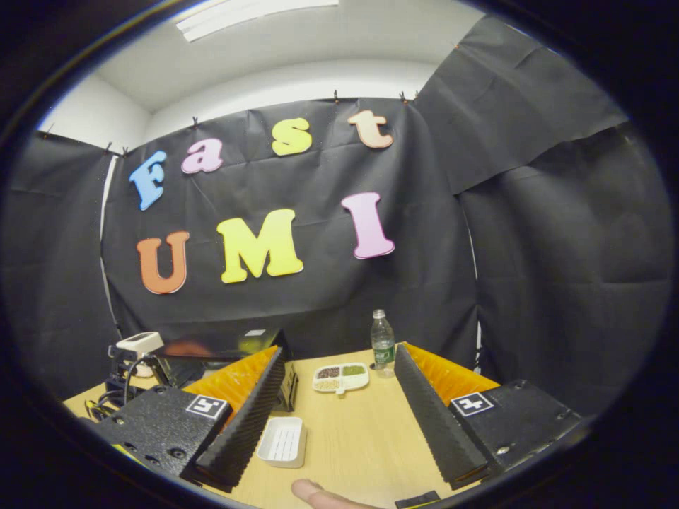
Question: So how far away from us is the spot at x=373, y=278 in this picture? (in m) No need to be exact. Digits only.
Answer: 0.92

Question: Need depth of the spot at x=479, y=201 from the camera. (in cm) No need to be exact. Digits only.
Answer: 80

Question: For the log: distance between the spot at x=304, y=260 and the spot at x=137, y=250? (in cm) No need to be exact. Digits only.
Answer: 89

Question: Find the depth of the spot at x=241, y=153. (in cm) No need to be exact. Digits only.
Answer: 93

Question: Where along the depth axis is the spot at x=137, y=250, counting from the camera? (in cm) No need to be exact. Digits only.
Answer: 81

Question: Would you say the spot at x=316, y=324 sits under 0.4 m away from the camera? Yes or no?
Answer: No.

